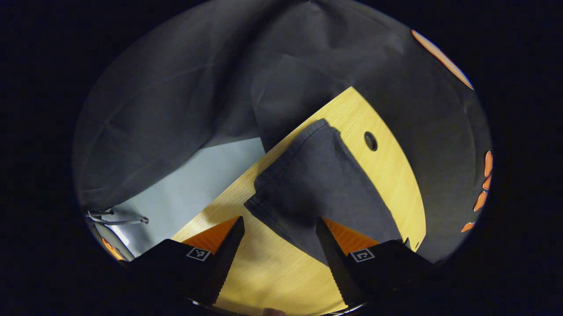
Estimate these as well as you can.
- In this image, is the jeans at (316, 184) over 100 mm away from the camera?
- yes
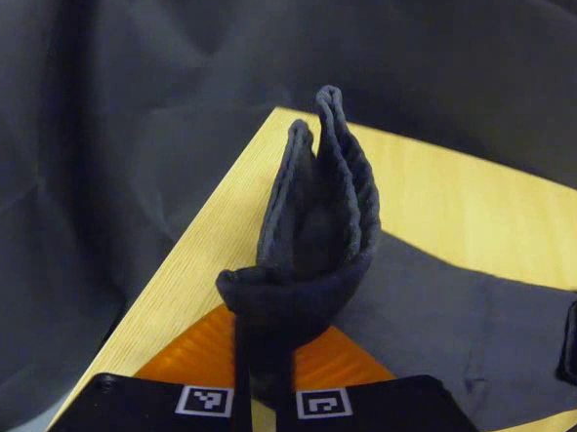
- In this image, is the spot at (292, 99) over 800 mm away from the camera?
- no
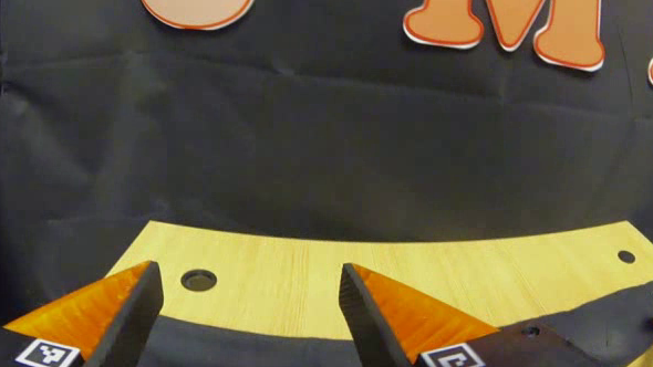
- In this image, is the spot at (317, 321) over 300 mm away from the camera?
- yes
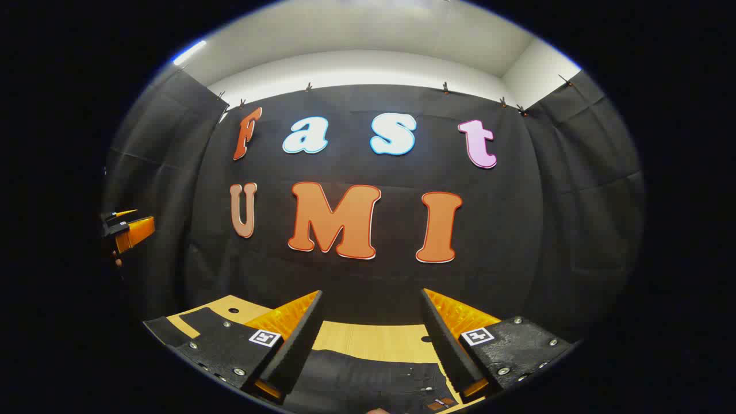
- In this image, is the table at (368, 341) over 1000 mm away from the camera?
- no
